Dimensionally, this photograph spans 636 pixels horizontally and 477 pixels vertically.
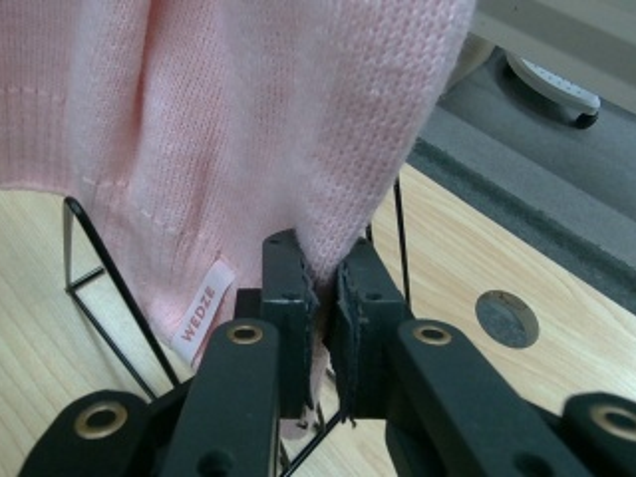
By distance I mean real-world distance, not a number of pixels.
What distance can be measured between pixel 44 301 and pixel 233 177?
0.222 m

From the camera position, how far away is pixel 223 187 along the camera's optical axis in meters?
0.150

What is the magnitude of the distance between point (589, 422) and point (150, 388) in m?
0.258

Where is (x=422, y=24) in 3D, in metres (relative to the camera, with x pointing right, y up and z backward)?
(0.017, 0.035, -0.072)

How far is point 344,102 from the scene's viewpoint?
0.266ft

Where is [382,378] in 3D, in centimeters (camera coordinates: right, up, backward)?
(1.2, -2.6, -8.1)

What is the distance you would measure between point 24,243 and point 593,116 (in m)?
1.782

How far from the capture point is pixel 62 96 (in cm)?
14.7

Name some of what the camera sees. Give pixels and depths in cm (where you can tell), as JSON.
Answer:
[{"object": "hem", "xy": [318, 328]}, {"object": "white label", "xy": [201, 307], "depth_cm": 16.6}]

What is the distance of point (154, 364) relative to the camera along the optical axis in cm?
27.2

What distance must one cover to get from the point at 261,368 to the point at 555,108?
1.891m

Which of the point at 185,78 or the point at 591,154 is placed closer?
the point at 185,78

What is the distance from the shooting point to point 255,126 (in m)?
0.118

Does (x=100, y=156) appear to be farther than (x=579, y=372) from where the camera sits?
No

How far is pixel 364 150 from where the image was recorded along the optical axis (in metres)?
0.085

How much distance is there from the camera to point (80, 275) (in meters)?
0.298

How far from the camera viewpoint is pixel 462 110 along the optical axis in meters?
1.558
